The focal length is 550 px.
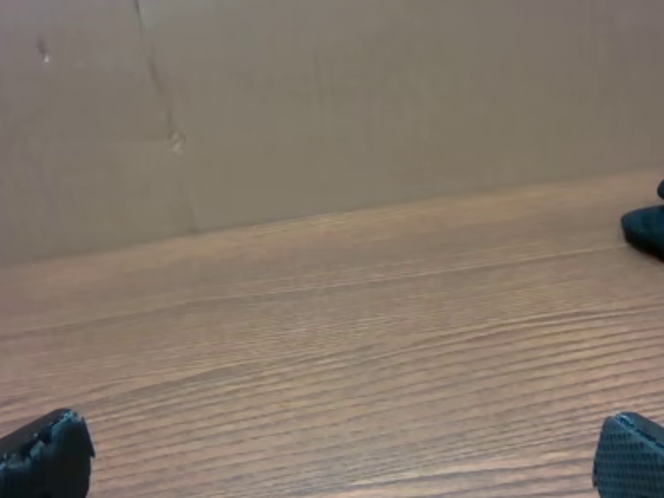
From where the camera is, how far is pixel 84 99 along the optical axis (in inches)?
21.92

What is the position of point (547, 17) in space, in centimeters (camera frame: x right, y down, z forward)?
(22.4, -24.1, 55.5)

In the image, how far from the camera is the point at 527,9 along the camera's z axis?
550 millimetres

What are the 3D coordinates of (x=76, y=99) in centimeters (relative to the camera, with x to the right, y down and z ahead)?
(-26.1, -15.2, 55.5)

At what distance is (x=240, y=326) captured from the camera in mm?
456

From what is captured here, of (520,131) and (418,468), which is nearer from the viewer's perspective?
(418,468)

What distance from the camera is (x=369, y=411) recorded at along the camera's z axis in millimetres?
349

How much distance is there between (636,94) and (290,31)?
15.37 inches

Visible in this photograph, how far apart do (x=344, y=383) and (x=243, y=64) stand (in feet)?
1.137

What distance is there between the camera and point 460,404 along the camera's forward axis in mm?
342

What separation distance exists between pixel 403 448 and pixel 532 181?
0.422 meters

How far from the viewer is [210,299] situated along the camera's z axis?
0.502 meters

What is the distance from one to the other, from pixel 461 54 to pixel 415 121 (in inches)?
3.31

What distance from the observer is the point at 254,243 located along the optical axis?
0.592 meters

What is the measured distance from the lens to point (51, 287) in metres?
0.563

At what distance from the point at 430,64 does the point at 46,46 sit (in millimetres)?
385

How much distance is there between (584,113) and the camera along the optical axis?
0.605 meters

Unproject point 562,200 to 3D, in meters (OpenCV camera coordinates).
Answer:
(0.249, -0.053, 0.581)

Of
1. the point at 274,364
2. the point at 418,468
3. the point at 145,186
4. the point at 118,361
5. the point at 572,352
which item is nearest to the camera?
the point at 418,468

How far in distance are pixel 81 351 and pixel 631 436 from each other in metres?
0.453

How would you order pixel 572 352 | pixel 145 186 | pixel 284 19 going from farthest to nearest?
pixel 145 186
pixel 284 19
pixel 572 352

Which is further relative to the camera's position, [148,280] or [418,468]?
[148,280]

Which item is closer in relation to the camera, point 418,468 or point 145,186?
point 418,468
